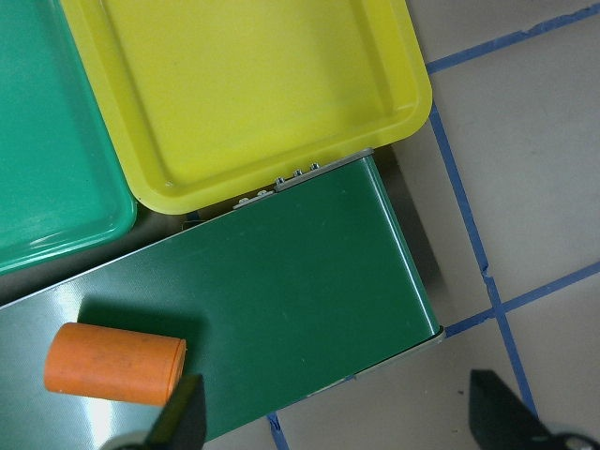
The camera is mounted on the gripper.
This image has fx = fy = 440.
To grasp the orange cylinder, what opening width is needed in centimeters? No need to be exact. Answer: 5 cm
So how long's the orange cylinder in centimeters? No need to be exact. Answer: 9 cm
